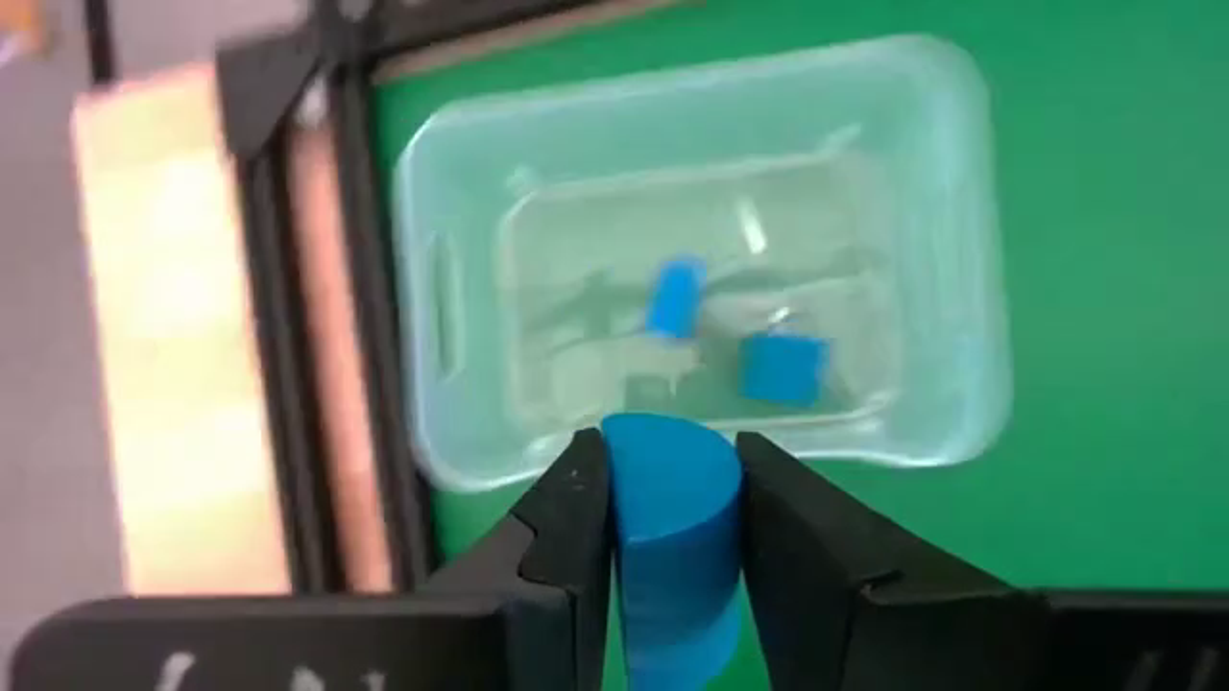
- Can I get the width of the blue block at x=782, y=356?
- 1.4 in
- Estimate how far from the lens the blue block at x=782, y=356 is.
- 11.1 in
